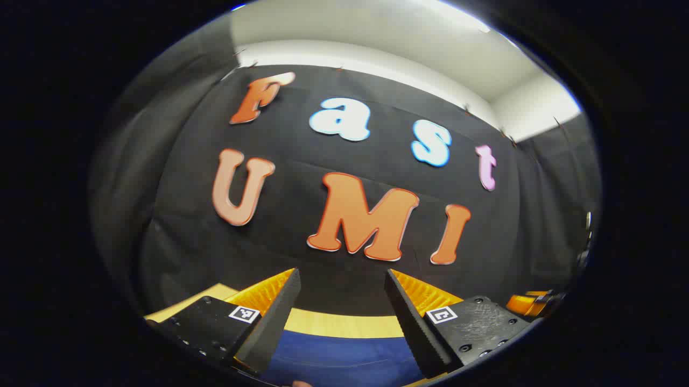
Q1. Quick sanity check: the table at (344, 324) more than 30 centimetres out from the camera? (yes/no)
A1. Yes.

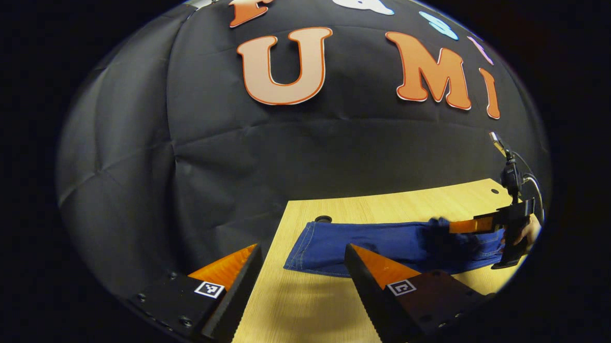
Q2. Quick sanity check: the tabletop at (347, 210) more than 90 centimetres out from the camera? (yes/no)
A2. No.

